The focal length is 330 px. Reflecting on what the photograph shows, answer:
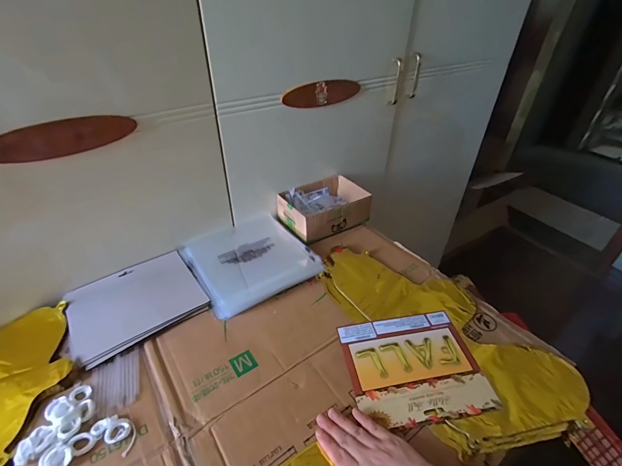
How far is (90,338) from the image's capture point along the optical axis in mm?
506

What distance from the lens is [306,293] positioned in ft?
1.998

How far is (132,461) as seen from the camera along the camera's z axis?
388mm

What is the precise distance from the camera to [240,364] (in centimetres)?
48.8

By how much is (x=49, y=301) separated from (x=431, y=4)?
130.5 centimetres

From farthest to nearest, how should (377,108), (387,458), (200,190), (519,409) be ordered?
(377,108), (200,190), (519,409), (387,458)

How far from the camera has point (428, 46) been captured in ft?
3.574

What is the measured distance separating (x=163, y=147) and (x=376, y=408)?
23.74 inches

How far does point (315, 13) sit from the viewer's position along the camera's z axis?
782mm

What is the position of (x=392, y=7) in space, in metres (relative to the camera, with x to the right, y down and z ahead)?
(0.170, -0.471, 0.686)

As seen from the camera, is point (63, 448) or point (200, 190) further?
point (200, 190)

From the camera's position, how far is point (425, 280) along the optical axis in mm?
636

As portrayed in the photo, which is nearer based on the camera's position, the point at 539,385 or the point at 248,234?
the point at 539,385

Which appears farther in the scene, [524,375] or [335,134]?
[335,134]

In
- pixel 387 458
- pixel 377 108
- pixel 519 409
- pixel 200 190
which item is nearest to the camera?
pixel 387 458

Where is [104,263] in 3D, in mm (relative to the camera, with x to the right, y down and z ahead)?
(-417, 61, 665)

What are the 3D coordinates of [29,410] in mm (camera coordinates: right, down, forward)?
(-364, 230, 425)

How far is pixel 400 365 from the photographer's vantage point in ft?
1.604

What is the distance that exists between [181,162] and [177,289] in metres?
0.267

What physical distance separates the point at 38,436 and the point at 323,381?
0.358 metres

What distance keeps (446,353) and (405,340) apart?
0.063 meters

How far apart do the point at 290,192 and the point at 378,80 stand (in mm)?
345

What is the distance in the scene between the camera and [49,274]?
0.600 metres
